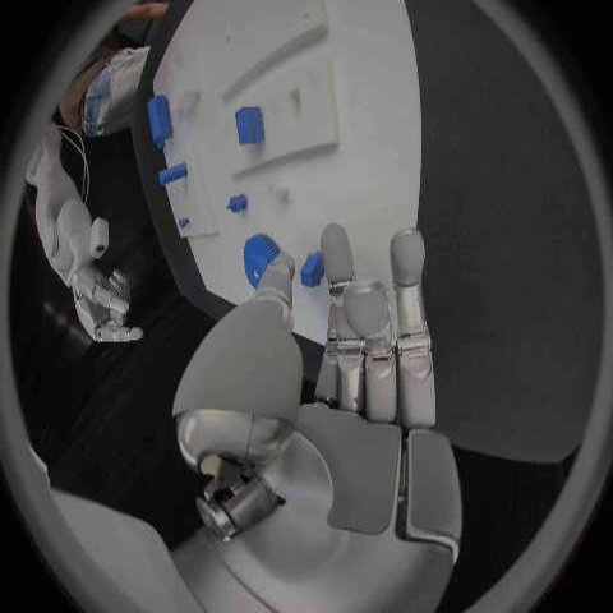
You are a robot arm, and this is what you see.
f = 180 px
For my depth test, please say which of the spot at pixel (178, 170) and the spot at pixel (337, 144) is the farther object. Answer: the spot at pixel (178, 170)
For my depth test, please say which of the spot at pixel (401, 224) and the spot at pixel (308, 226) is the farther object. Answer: the spot at pixel (308, 226)
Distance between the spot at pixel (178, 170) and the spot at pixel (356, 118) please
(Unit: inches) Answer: roughly 8.7 inches
